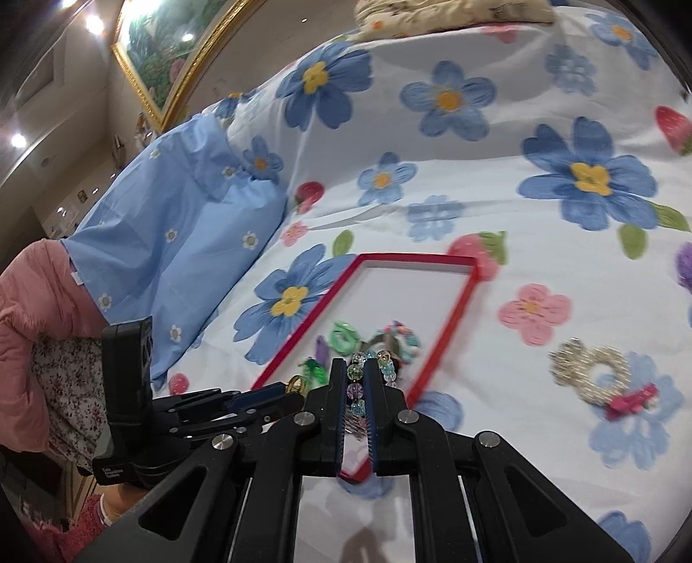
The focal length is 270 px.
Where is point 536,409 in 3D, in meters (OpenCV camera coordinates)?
(0.160, 0.097, 0.175)

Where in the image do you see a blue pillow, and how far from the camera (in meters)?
[182, 243], 0.685 meters

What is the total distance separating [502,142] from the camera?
374mm

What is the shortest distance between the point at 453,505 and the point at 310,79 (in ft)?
2.26

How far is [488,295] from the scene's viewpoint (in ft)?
0.95

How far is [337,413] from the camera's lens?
84 mm

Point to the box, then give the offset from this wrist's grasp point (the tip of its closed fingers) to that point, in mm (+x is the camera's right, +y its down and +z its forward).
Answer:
(450, 334), offset (105, 3, 143)

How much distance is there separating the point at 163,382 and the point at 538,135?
96.8 cm

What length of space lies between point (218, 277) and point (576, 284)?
0.73 m

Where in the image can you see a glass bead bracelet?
[355,392]

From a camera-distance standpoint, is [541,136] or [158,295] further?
[158,295]

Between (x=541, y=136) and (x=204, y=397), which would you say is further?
(x=541, y=136)

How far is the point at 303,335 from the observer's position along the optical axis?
39.8 centimetres

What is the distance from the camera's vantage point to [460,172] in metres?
0.44

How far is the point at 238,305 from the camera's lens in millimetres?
589

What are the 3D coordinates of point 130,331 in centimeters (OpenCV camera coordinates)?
(-12.3, 1.9, 11.0)

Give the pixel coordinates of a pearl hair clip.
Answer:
(593,375)

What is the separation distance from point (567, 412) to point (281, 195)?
0.81 metres

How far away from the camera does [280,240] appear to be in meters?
0.68

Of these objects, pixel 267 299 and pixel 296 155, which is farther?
pixel 296 155

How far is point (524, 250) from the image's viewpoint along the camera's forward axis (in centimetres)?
29.5
